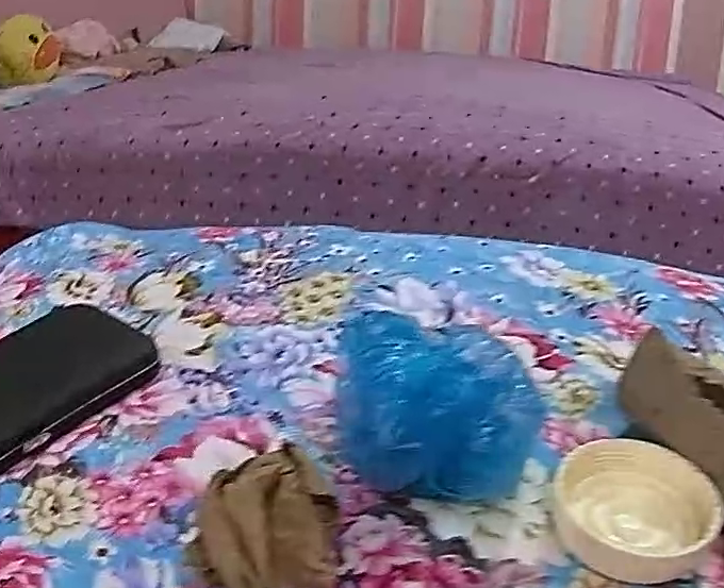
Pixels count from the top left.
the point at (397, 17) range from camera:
266.5 centimeters.
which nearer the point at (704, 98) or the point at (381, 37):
The point at (704, 98).
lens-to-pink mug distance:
Not in view.
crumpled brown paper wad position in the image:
(268, 530)
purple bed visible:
Y.
